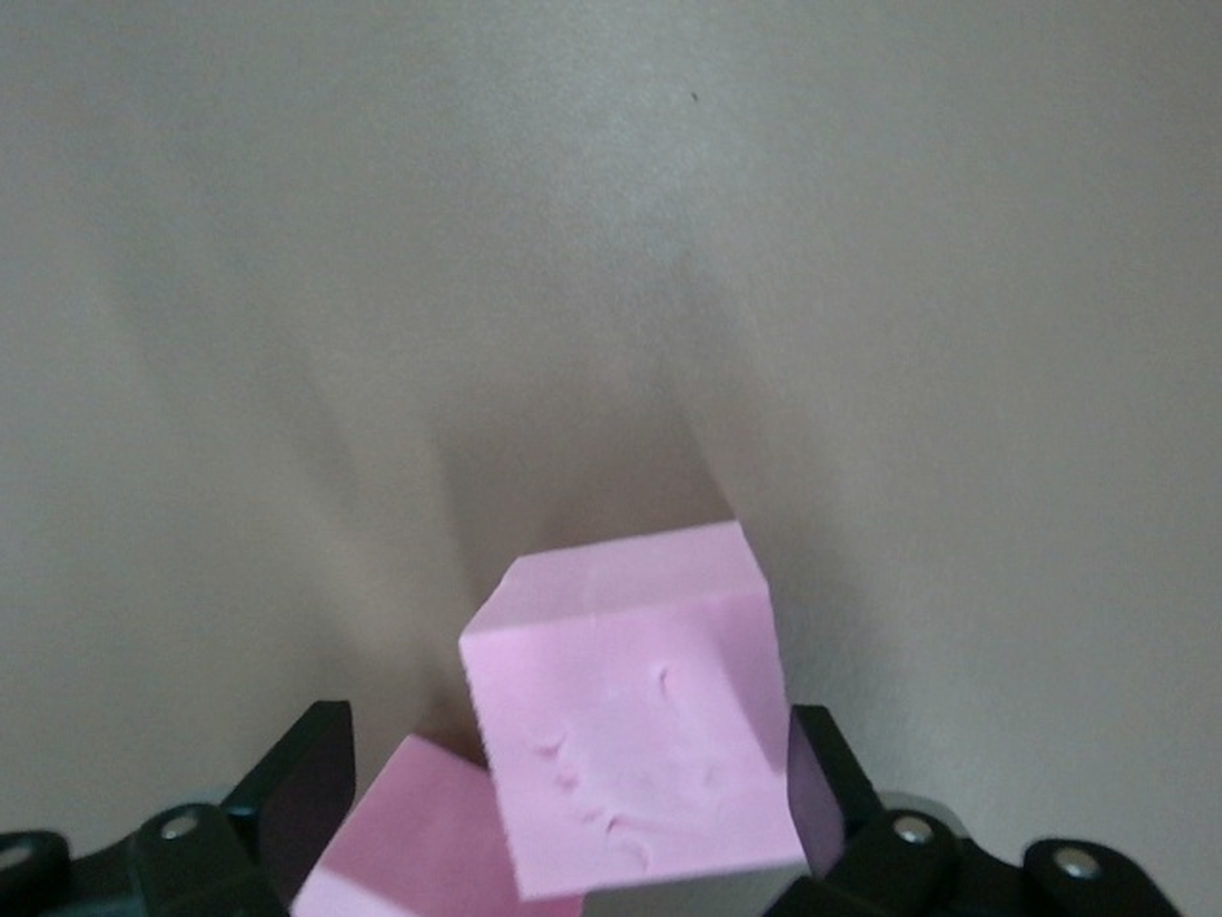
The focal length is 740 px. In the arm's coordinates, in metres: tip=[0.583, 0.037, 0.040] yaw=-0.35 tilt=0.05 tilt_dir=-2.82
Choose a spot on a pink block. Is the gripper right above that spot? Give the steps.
Pink block: at (631, 705)
Spot straight below the gripper: (570, 746)
Error right in the image ~ 0.014 m
Error up in the image ~ 0.015 m
Image right, in the arm's axes = (cos(yaw), sin(yaw)) = (cos(-0.35), sin(-0.35)) = (0.939, -0.343)
Image up, in the arm's axes = (-sin(yaw), cos(yaw)) = (0.343, 0.939)
Move = error right * image right + error up * image up = 0.014 * (0.939, -0.343) + 0.015 * (0.343, 0.939) = (0.018, 0.009) m
Target = tip + move = (0.583, 0.037) + (0.018, 0.009) = (0.601, 0.046) m
Length of the move = sqrt(0.018**2 + 0.009**2) = 0.02012 m
Lined up (within 0.02 m)? 0.02012 >= 0.02, so no
